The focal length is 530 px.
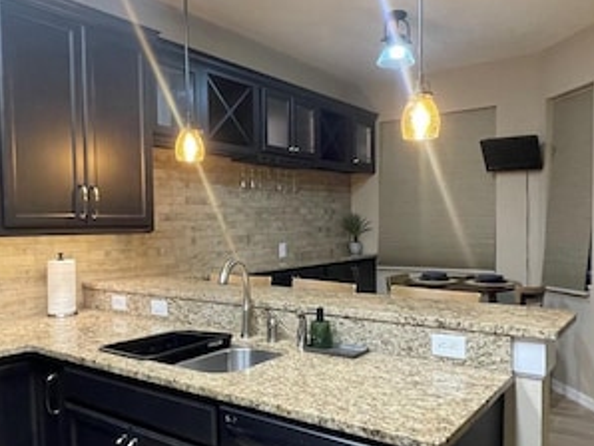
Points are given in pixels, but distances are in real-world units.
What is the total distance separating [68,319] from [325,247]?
292 cm

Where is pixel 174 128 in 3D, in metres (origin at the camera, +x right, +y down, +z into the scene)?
(-0.74, -0.58, 3.39)

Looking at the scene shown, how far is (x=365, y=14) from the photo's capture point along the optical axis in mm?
3737

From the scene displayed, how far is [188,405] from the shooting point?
1725 mm

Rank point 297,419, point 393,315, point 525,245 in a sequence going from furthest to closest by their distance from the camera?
point 525,245
point 393,315
point 297,419

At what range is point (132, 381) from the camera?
1.94 m

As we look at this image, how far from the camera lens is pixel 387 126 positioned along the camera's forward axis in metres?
5.65

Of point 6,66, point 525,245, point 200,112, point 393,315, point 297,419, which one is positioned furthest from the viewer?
point 525,245

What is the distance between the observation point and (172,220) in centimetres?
383

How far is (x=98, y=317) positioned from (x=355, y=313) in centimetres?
158

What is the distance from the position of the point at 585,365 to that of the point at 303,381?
10.2ft

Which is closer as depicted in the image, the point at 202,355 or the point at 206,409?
the point at 206,409

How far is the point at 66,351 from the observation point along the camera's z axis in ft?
7.21

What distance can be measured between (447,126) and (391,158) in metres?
0.66

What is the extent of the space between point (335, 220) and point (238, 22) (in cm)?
228

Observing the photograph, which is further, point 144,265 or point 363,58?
point 363,58

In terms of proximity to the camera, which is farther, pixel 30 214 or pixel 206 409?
pixel 30 214

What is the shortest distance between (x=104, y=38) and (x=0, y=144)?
800mm

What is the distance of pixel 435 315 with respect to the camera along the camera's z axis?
76.1 inches

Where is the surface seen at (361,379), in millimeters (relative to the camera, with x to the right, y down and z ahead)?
(221, 521, 1717)

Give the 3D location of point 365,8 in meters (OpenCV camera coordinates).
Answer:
(0.48, -1.43, 3.62)

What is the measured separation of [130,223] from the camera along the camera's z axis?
10.1 ft

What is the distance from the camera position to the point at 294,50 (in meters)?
4.66
